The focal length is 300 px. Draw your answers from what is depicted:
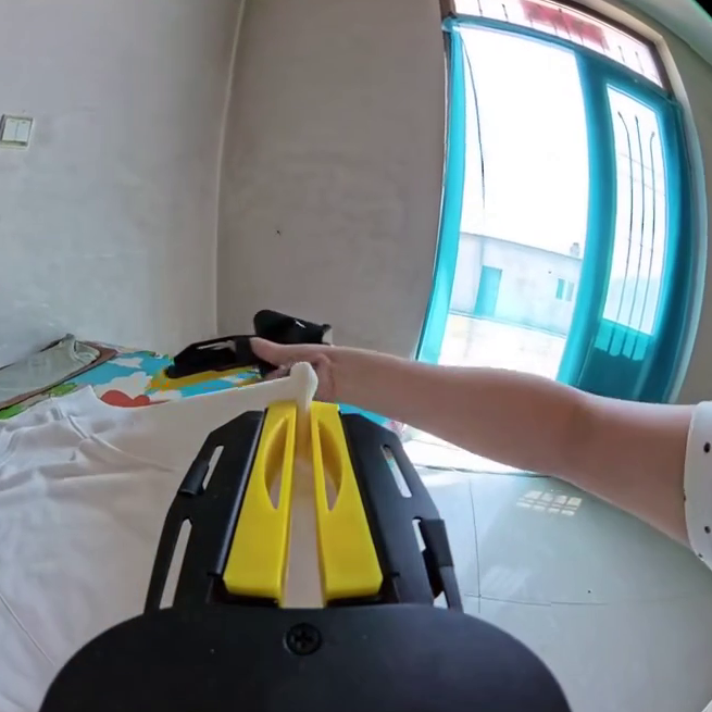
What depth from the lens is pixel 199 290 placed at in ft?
5.69

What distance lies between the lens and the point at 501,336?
187.7 centimetres

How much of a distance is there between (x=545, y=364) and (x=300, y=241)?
1.74 meters

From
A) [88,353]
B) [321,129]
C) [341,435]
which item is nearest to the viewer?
[341,435]

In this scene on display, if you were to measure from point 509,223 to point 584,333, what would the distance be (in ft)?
2.63

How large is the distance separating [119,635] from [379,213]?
183.6cm

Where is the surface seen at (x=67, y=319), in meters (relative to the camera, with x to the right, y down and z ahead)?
(-1.166, -0.200, 0.903)

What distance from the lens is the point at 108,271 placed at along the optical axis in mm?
1063

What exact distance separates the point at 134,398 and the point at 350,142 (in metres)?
1.66

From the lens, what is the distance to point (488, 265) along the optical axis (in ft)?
5.82

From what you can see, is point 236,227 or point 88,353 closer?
point 88,353

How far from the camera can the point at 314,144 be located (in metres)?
1.53

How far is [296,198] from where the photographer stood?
166.2cm

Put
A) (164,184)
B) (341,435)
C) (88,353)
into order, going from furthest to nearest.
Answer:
(164,184) → (88,353) → (341,435)

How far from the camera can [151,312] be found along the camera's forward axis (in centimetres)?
138.4

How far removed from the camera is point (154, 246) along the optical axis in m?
1.30

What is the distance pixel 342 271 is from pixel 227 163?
1.00 metres

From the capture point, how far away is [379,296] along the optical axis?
1783 mm

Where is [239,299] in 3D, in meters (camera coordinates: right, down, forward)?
(-0.751, -0.386, 1.904)

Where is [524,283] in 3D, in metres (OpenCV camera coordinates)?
(1.051, -0.471, 1.760)

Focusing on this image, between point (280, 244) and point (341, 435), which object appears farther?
point (280, 244)

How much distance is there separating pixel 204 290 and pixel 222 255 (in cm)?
25.6

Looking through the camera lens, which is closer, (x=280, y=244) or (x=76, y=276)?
(x=76, y=276)
